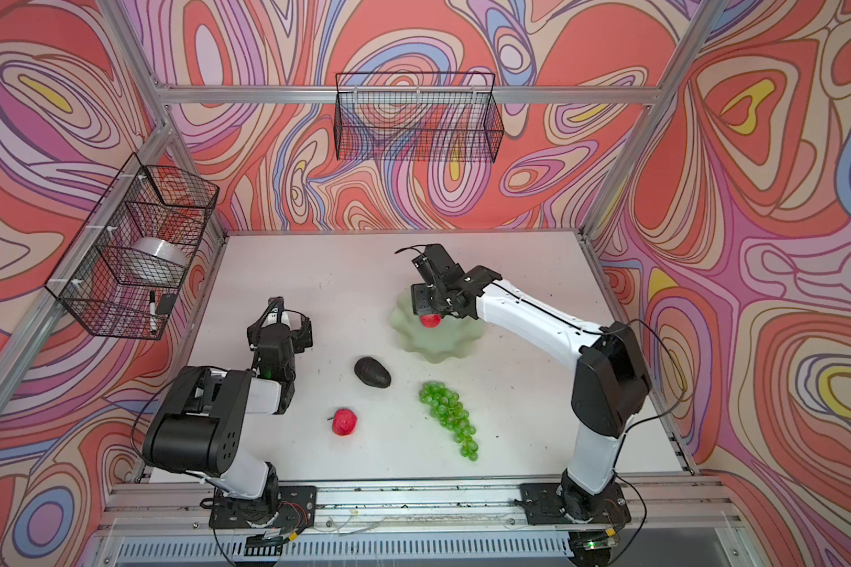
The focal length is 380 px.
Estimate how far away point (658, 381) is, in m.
0.965
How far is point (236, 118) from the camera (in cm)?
97.7
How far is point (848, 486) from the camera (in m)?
0.561
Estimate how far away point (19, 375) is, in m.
0.550
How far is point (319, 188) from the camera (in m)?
1.157
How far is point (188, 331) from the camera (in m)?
1.057
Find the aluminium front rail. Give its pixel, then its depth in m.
(129, 505), 0.757 m
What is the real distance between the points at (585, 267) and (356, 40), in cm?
89.4
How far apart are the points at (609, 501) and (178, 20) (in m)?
1.313
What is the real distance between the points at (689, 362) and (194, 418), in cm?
98.9
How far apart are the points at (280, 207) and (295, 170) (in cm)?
15.0
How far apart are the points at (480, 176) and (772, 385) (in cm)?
77.9
